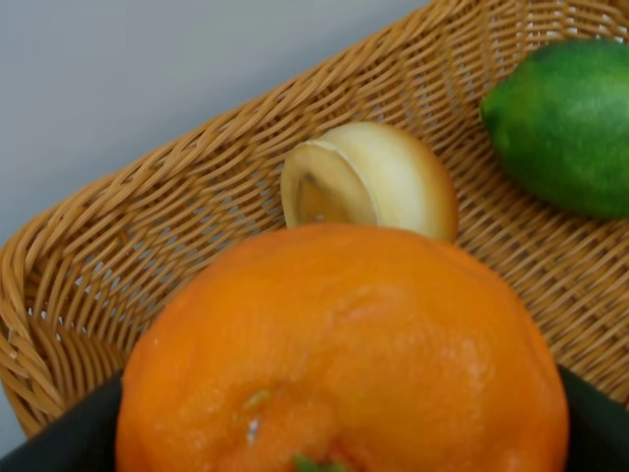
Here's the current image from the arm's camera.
Input: Estimate how far from the lens the surface at x=105, y=83 is. No need to be exact.
Output: approximately 270 millimetres
Input: i need the depth for the surface at x=114, y=134
No need to be exact.
Output: approximately 288 millimetres
Input: Which of these is closer to the viewer: the surface at x=71, y=173 or the surface at x=39, y=442?
Output: the surface at x=39, y=442
Input: distance camera the surface at x=157, y=103
No need to be exact.
Output: approximately 290 millimetres
Input: If I'm looking through this camera, how far away is the surface at x=97, y=427? No need to be exact.
Output: approximately 96 millimetres
Input: how far is it the surface at x=71, y=173 to the surface at x=596, y=453
No need to be exact.
Output: approximately 263 millimetres
